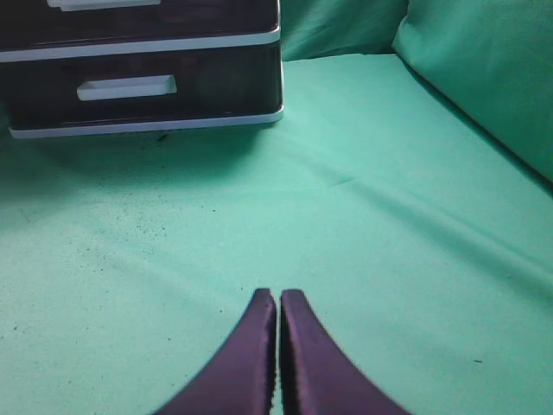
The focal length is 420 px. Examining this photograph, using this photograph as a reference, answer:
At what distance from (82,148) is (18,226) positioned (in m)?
0.13

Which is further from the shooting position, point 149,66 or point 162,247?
point 149,66

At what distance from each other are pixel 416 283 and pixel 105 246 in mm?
242

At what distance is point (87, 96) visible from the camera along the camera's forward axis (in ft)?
1.45

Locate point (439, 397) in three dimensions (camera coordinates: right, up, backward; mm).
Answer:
(87, -111, -231)

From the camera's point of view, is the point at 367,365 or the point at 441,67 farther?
the point at 441,67

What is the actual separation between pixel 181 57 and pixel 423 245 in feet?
1.00

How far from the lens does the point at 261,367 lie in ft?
0.26

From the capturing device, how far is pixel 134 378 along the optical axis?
0.25 metres

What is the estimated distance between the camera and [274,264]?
1.035 feet

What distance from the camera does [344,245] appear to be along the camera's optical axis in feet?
1.07

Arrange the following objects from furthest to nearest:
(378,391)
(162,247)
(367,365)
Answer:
1. (162,247)
2. (367,365)
3. (378,391)

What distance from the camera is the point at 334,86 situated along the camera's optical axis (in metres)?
0.55

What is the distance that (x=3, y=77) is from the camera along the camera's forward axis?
0.47m

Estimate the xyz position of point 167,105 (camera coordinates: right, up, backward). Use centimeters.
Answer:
(-12.5, 9.7, -47.8)

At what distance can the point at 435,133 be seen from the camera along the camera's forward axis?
44.0 centimetres

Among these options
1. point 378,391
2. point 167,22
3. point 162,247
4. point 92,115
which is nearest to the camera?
point 378,391

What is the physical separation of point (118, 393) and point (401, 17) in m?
0.59

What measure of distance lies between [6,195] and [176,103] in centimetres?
19.2

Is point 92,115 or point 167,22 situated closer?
point 167,22

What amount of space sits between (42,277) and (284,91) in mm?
353

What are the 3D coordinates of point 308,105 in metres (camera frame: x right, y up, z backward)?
(0.037, 0.104, -0.513)

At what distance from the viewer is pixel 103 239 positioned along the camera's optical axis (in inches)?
13.93
